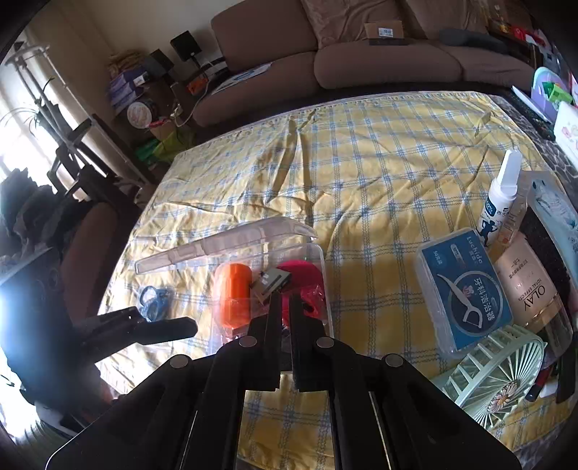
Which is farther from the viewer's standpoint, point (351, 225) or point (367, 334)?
point (351, 225)

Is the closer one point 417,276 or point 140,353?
point 417,276

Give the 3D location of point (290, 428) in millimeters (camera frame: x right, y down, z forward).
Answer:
(5, 143, 124)

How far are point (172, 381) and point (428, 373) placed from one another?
16.0cm

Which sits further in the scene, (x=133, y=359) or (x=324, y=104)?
(x=324, y=104)

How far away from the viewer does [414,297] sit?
5.93 inches

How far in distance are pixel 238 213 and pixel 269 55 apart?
4.302ft

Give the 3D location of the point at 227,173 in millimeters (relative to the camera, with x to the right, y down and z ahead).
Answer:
(-94, -110, 349)

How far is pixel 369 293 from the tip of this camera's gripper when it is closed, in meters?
0.080

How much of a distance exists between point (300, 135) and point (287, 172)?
93mm

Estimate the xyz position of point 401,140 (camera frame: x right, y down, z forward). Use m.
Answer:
(0.160, -0.136, 0.250)

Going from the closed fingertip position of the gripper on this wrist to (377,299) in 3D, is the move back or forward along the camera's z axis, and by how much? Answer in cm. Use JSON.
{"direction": "forward", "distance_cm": 3.4}

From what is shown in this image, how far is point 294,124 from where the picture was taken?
0.358m

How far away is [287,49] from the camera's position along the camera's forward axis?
95.9 cm

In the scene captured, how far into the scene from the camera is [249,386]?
0.068 m

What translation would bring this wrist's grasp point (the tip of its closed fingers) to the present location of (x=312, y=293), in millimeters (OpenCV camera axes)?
(20, 4, 35)

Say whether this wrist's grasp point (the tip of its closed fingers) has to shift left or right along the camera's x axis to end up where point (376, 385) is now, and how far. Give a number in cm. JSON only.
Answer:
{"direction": "right", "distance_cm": 3.3}

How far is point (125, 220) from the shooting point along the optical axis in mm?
752

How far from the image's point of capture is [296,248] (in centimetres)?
21.7

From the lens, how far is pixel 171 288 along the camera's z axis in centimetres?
25.4

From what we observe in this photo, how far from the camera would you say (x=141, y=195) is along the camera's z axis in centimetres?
99.8

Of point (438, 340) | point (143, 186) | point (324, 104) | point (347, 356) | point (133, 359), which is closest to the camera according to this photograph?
point (347, 356)

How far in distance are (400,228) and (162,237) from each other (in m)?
0.338

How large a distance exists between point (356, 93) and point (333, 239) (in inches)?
31.37

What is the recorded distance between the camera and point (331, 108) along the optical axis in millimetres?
364

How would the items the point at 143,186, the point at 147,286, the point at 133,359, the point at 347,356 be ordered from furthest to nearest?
the point at 143,186 → the point at 147,286 → the point at 133,359 → the point at 347,356

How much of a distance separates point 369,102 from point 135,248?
19.94 inches
